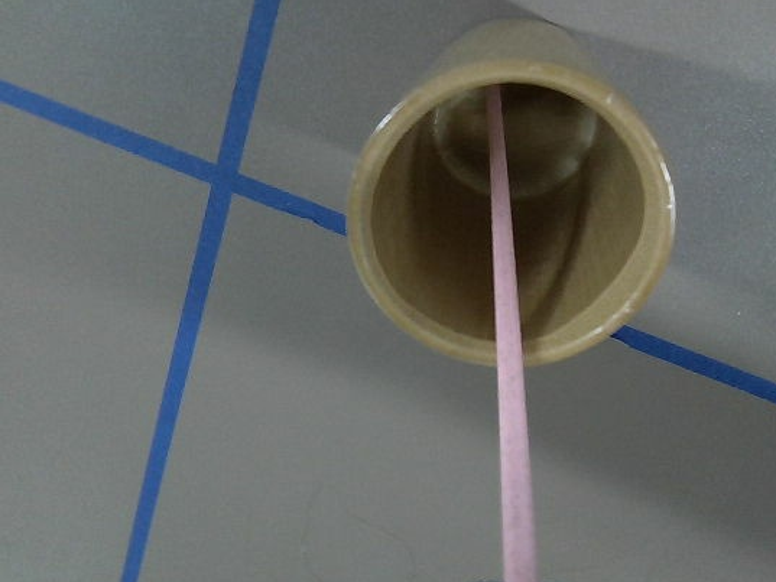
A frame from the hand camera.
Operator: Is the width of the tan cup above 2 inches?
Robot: yes
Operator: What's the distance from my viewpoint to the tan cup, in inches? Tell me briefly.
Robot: Maybe 11.0 inches.
